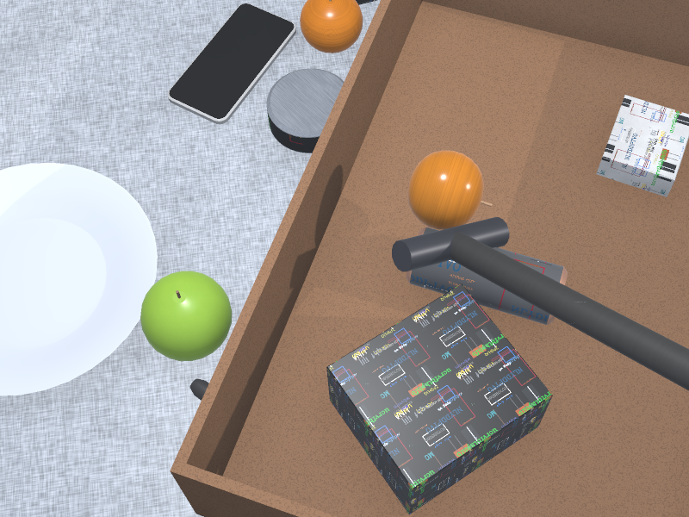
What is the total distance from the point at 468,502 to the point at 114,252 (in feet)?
1.29

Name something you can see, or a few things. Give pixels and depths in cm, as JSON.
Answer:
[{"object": "hammer", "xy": [543, 293], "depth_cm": 73.6}, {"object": "can", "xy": [301, 107], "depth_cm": 94.6}]

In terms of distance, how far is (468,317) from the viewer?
785mm

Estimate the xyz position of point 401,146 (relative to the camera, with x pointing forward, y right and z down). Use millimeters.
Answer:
(960, 57, -112)

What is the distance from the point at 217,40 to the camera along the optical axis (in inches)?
40.36

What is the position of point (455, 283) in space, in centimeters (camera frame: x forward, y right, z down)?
(84.1, 9.6, 2.2)

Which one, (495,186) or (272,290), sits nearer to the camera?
(272,290)

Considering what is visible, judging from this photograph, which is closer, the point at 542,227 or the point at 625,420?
the point at 625,420

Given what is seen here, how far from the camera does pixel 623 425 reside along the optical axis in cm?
81.6

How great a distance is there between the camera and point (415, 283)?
860 millimetres

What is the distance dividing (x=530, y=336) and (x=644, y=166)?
0.653 feet

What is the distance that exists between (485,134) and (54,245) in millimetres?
431

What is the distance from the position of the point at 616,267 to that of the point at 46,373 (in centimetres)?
51.8

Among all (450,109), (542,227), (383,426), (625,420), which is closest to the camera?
(383,426)

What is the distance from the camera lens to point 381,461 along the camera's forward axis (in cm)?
77.1

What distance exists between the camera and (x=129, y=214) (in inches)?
35.81

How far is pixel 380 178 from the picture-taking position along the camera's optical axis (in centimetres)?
94.2

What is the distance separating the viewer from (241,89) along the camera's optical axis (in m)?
0.99
